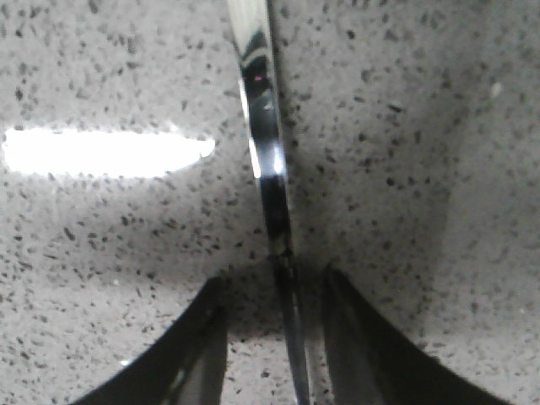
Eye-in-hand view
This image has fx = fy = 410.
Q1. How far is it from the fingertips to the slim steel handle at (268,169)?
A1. 0.039 metres.

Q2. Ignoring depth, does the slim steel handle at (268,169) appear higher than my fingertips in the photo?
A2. Yes.

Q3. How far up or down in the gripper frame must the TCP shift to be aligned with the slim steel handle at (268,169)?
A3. 0.039 metres up.

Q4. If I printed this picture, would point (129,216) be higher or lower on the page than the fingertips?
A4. Higher.

